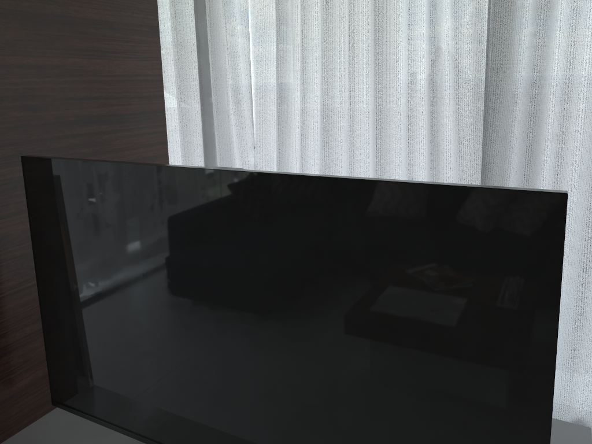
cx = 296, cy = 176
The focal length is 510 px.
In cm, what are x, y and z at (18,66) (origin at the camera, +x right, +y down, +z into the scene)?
(-75, -30, 138)

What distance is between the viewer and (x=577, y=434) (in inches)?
54.1

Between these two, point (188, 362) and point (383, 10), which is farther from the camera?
point (383, 10)

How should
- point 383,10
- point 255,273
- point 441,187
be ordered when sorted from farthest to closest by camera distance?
point 383,10 → point 255,273 → point 441,187

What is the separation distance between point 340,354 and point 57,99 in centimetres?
110

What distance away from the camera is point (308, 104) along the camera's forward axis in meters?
2.41

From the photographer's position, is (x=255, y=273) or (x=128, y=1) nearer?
(x=255, y=273)

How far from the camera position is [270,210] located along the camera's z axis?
0.97 meters

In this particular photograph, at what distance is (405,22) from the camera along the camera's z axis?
6.99ft

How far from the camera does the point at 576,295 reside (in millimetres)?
1947

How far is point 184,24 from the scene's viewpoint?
2657 millimetres

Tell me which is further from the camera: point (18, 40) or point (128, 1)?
point (128, 1)

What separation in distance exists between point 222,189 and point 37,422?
103cm

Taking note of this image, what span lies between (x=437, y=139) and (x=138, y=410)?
58.6 inches

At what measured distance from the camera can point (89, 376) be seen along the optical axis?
132 cm

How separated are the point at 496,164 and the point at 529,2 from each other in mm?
621

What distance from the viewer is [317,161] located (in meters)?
2.47

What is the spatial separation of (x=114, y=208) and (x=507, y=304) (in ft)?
2.78

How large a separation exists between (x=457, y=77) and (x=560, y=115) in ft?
1.34

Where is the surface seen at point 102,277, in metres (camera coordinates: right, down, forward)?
(-0.47, 0.24, 1.23)

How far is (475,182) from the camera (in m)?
2.10

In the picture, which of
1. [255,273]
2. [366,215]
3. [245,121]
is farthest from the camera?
[245,121]

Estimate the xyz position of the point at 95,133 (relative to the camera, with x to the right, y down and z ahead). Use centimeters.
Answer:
(-63, -13, 161)
